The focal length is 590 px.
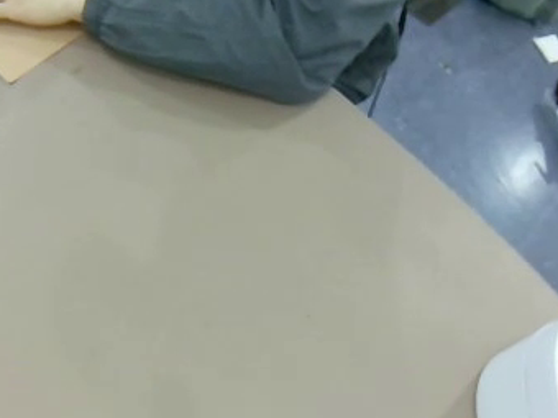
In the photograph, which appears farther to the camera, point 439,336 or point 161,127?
point 161,127

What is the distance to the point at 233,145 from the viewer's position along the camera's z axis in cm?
58.5

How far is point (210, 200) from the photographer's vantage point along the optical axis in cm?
55.3

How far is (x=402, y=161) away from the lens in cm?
60.6

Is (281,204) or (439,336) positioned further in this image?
(281,204)

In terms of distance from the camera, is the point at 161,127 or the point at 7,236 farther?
the point at 161,127

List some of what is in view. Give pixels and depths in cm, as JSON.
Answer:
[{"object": "notebook", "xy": [46, 38], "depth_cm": 62.1}]

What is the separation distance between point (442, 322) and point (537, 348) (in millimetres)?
121

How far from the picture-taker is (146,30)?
1.845ft

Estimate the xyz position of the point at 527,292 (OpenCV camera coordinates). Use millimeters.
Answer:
(249, 78, 557)

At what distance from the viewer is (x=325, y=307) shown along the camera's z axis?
0.52m

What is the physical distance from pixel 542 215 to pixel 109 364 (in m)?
1.56

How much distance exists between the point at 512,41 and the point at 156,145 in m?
1.86

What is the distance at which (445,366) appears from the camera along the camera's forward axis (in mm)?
511

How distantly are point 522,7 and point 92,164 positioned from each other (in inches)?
77.49

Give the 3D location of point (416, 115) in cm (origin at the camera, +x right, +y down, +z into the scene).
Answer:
(42.4, -29.2, 180.2)

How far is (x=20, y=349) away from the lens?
0.47 meters

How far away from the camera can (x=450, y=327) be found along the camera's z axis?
528 millimetres
